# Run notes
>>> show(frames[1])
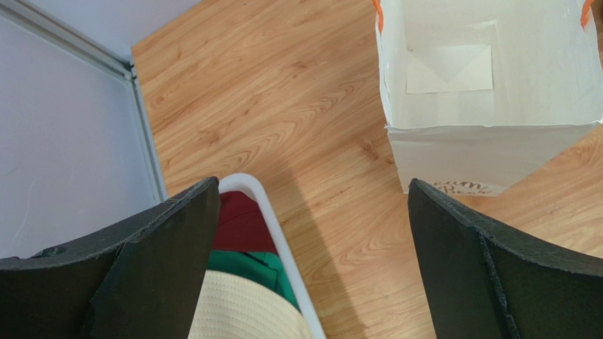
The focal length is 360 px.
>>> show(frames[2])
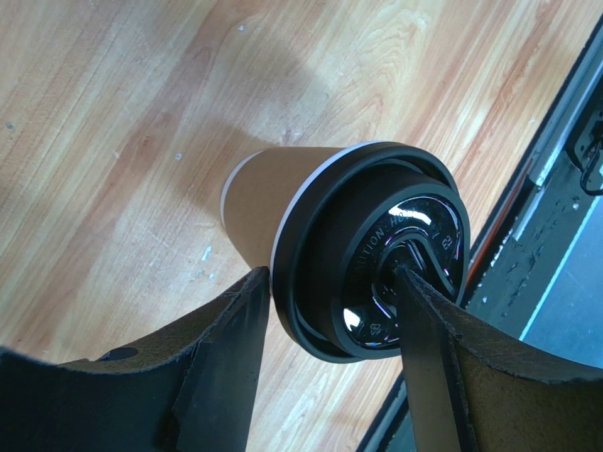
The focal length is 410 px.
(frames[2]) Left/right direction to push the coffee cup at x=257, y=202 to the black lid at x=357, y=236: right.
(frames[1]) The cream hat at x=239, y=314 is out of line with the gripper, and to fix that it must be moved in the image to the right.
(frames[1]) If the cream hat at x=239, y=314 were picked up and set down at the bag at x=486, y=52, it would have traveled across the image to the right.
